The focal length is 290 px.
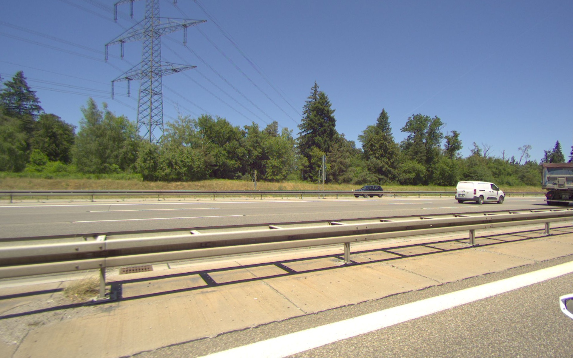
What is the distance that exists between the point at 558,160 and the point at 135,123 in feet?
218

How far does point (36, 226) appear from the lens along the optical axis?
330 inches

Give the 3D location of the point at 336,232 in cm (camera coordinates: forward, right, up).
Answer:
(501, 81, -84)

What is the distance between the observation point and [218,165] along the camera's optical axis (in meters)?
68.4

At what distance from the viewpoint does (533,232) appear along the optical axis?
885 centimetres

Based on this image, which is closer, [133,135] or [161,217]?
[161,217]

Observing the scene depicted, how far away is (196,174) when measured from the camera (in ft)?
203

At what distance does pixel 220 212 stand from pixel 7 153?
2418 inches

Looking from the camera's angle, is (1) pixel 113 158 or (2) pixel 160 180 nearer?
(2) pixel 160 180

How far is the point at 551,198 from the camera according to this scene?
22520 millimetres

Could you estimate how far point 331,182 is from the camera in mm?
67921

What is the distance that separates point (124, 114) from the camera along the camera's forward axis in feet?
202

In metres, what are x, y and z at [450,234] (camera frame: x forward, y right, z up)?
(8.34, 4.60, -1.45)

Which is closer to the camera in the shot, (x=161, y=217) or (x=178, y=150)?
(x=161, y=217)

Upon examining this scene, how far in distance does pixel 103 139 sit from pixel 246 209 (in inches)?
2190

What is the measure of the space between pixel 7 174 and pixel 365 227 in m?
60.1

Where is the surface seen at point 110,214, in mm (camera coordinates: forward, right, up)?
(11388, -6916, -1258)

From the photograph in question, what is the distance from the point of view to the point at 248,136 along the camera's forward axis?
226 feet

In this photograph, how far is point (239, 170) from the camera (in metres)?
67.7

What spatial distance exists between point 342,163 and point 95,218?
72947mm

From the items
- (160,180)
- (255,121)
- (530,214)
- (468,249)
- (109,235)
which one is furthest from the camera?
(255,121)

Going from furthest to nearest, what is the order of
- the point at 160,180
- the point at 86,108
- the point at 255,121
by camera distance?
the point at 255,121, the point at 86,108, the point at 160,180

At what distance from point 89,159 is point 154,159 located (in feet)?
45.6
